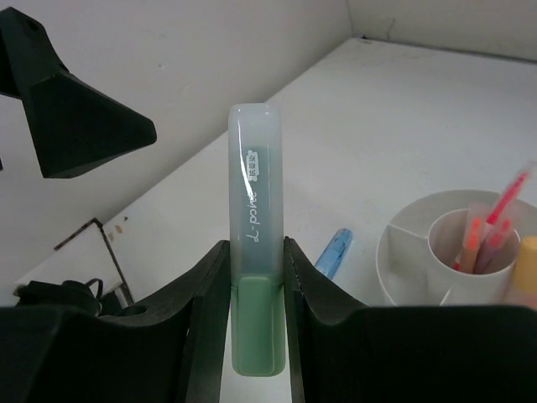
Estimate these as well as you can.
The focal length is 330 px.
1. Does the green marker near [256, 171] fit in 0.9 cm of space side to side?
No.
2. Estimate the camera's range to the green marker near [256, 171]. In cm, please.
14.0
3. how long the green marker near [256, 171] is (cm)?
11.4
